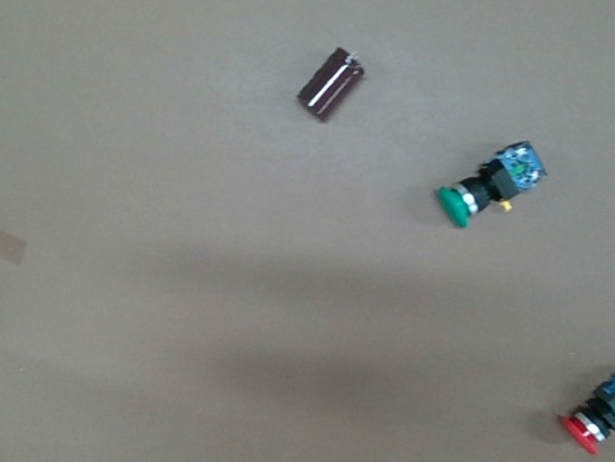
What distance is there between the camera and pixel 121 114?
50.4 centimetres

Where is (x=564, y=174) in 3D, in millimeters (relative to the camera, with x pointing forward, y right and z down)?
(492, 211, -45)

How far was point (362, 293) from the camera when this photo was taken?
51.0cm

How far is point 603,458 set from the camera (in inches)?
20.26

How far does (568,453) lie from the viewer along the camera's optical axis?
1.691ft

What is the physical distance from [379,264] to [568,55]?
0.22m

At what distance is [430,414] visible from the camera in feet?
1.70

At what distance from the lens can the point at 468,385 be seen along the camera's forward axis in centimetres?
51.4

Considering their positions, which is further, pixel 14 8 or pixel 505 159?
pixel 14 8

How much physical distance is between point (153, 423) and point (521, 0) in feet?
1.57

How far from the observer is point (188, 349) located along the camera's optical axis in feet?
1.71

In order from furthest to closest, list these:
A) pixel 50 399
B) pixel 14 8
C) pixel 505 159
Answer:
1. pixel 50 399
2. pixel 14 8
3. pixel 505 159

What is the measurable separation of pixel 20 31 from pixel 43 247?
0.18 metres

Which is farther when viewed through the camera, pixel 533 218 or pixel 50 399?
pixel 50 399

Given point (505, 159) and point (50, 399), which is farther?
point (50, 399)

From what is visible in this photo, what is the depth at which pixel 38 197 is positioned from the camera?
0.52 meters

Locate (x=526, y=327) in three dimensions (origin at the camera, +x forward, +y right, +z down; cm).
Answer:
(50.6, 18.9, 8.4)

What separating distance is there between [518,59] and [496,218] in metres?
0.13

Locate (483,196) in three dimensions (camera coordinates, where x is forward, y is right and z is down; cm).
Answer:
(47.0, 13.9, -2.7)

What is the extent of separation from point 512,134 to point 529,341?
17.7 centimetres

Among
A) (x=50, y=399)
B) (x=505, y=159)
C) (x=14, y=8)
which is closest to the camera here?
(x=505, y=159)

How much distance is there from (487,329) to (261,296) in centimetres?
19.9

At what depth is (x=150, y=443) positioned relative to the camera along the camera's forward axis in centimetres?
53.4
